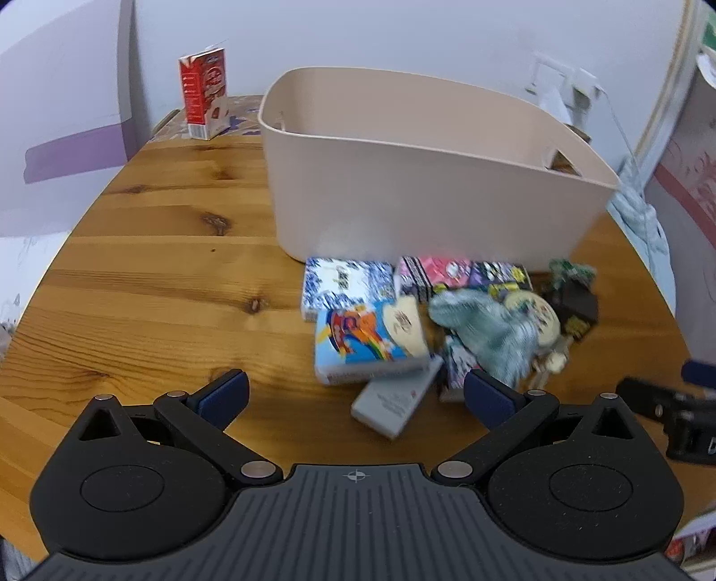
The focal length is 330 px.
Is the red carton at (x=204, y=96) at a shallower depth than the grey box at (x=393, y=402)?

no

Find the depth of the spot at pixel (x=359, y=284). [millimeters]

Approximately 232 millimeters.

Depth to the beige plastic bin at (x=425, y=187), please. [millimeters]

Approximately 194 millimeters.

Of the two, the spot at pixel (x=353, y=306) and the wooden table at (x=156, y=268), which one is farther back?

That's the wooden table at (x=156, y=268).

